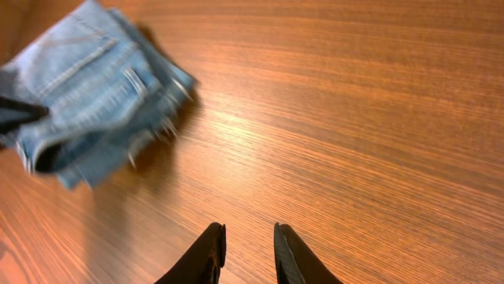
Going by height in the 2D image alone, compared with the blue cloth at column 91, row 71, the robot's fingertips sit lower.
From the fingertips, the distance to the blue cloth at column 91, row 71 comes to 340 mm.
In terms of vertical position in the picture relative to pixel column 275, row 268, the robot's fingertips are further up.
